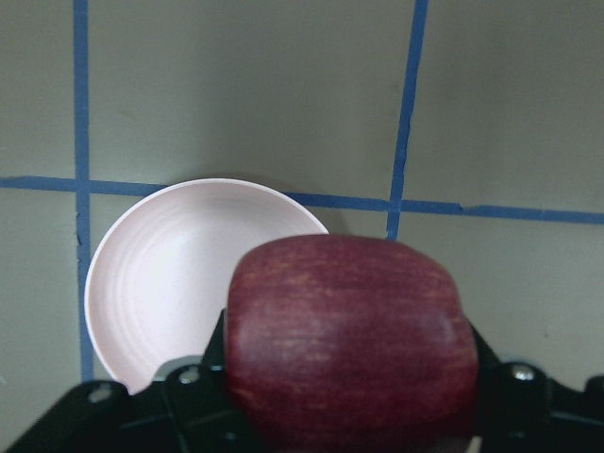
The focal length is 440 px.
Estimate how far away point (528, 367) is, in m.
0.11
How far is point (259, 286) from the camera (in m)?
0.13
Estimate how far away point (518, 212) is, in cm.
36.6
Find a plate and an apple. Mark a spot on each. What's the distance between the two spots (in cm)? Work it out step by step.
Plate: at (162, 264), depth ≈ 34.1 cm
Apple: at (351, 348), depth ≈ 11.5 cm
Gap across the image ≈ 12.4 cm
Depth gap = 34.1 − 11.5 = 22.6 cm
Distance = √(gap across the image² + depth gap²) = √(12.4² + 22.6²) = 25.8 cm
